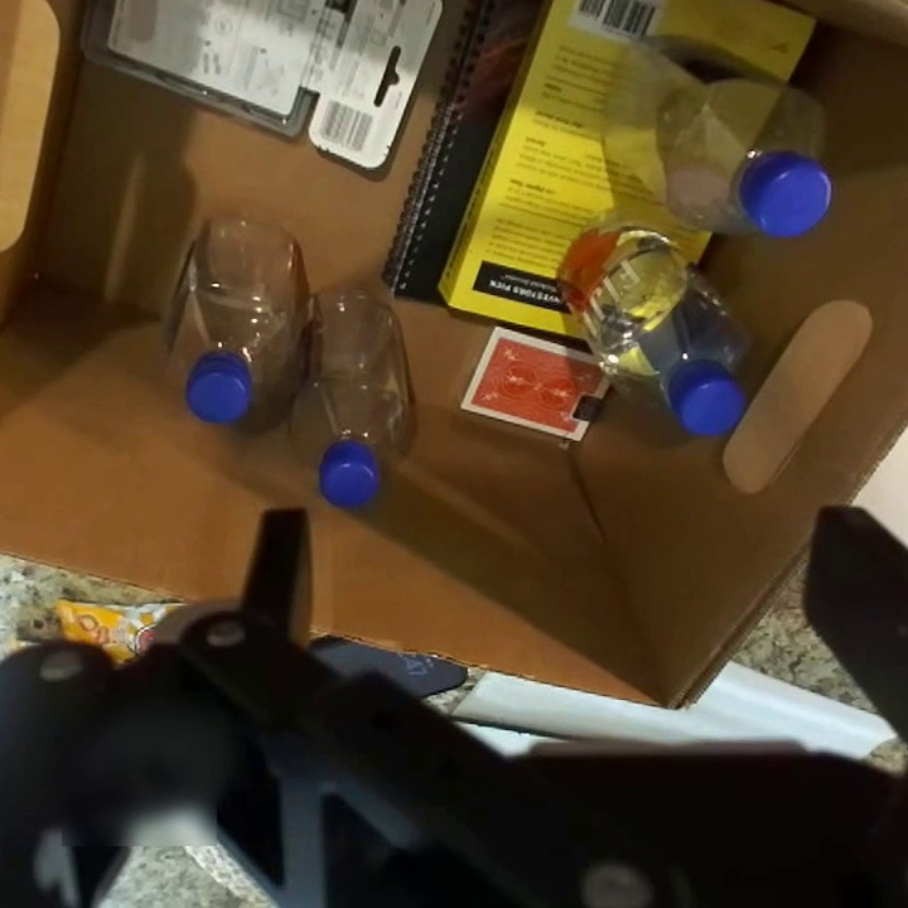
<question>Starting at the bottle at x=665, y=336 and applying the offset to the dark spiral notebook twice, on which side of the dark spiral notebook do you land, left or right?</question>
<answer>left</answer>
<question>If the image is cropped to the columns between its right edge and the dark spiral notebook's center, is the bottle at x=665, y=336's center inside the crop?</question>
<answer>yes</answer>
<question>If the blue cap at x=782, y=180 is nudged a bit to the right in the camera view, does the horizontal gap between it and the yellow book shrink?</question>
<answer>no</answer>
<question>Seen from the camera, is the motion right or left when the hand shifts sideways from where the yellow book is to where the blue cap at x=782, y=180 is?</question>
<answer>right</answer>
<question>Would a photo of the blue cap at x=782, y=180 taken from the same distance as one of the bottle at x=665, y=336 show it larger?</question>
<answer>no</answer>
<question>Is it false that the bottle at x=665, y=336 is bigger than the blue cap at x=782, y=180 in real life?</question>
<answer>no</answer>
